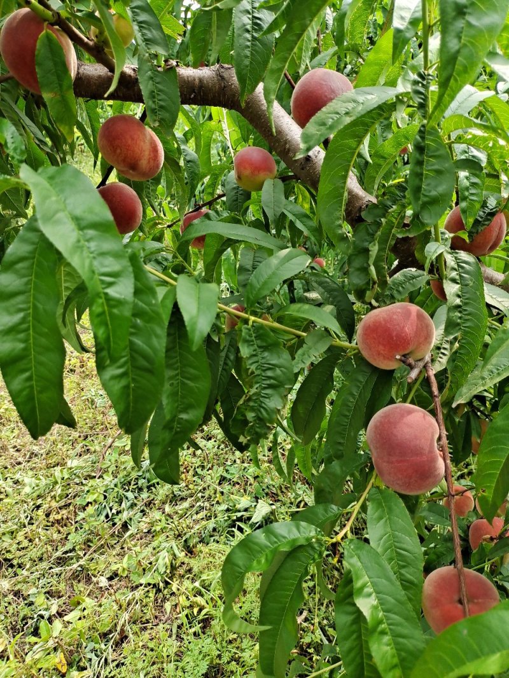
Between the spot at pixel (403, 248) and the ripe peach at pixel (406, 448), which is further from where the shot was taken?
Farther: the spot at pixel (403, 248)
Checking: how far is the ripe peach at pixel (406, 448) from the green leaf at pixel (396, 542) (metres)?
Roughly 0.077 m.
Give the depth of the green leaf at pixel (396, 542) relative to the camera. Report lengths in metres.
Its depth is about 0.470 m.
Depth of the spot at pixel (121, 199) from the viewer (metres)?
About 0.643 m.
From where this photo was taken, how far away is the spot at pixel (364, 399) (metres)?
Somewhere near 0.565 m.
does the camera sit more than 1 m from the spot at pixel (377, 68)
No.
